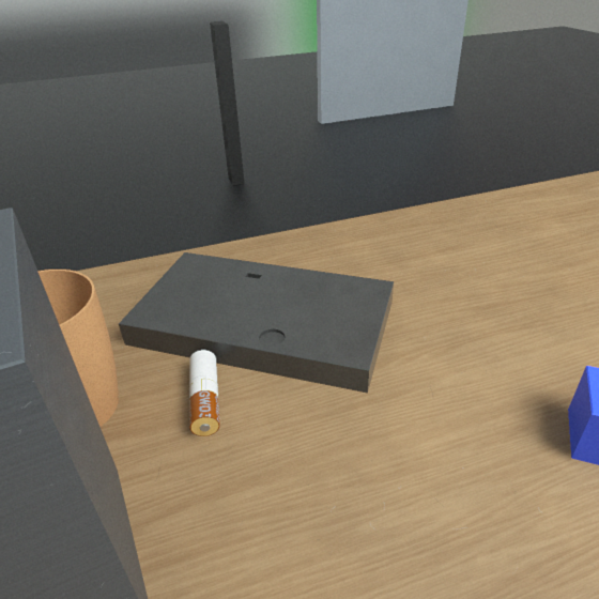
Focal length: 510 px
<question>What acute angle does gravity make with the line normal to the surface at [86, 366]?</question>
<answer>About 88 degrees.</answer>
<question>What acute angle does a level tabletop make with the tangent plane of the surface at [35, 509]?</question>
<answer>About 90 degrees.</answer>
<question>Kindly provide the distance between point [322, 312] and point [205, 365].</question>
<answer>About 4.3 in.</answer>
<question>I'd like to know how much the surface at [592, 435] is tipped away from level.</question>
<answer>About 90 degrees.</answer>
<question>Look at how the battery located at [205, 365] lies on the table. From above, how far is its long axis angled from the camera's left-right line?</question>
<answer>About 80 degrees.</answer>
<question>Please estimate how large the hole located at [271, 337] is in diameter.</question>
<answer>About 0.8 in.</answer>
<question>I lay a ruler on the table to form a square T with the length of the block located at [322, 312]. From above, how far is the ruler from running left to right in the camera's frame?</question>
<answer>About 72 degrees.</answer>
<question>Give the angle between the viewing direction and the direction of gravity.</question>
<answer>About 54 degrees.</answer>
